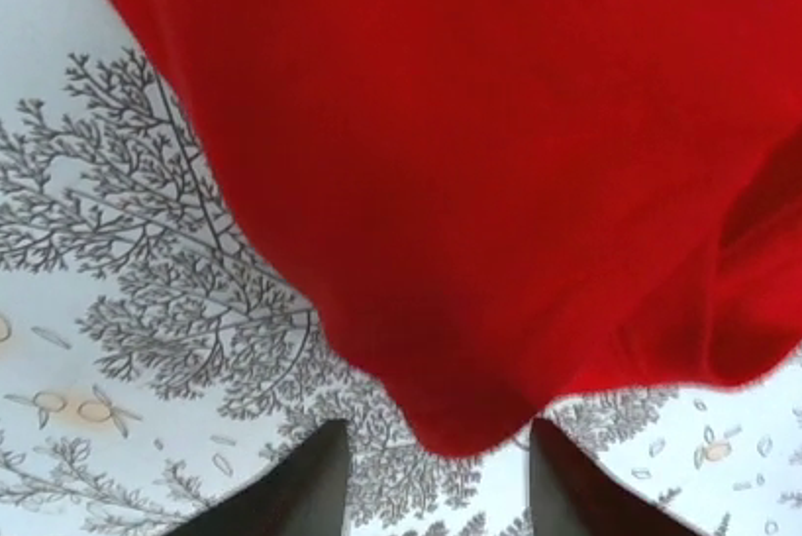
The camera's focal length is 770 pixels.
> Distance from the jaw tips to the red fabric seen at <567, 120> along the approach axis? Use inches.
0.6 inches.
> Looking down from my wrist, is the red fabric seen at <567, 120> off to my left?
No.
